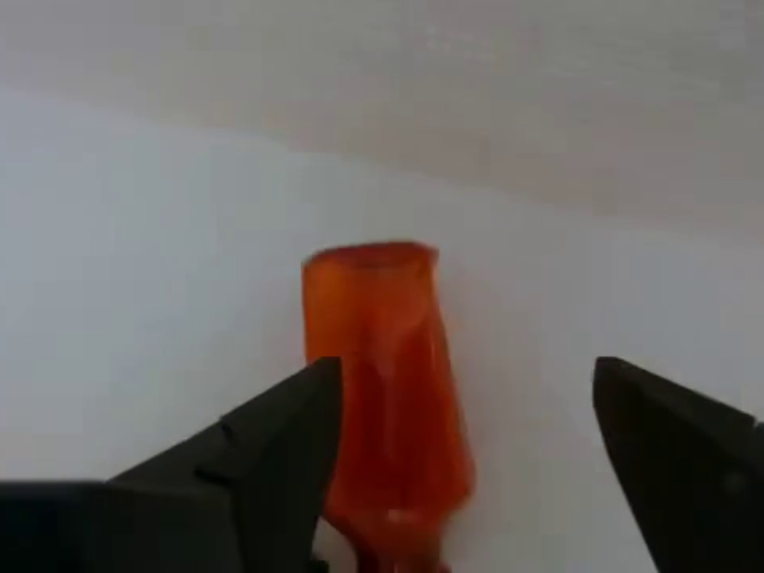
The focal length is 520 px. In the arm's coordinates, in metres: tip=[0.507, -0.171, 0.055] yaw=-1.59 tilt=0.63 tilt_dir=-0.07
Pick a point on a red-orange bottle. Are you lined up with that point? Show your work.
Red-orange bottle: at (381, 390)
Spot straight below the gripper: (454, 385)
Error right in the picture ≈ -0.018 m
Error up in the picture ≈ -0.002 m
Picture right, in the arm's axes = (cos(yaw), sin(yaw)) = (cos(-1.59), sin(-1.59)) = (-0.019, -1.000)
Picture up, in the arm's axes = (-sin(yaw), cos(yaw)) = (1.000, -0.019)
Move = error right × picture right + error up × picture up = -0.018 × (-0.019, -1.000) + (-0.002) × (1.000, -0.019) = (-0.002, 0.018) m
Goal = tip + move = (0.507, -0.171) + (-0.002, 0.018) = (0.505, -0.153) m
Distance to move = √((-0.002)² + 0.018²) = 0.018 m
Lined up (within 0.02 m)? 0.018 < 0.02, so yes
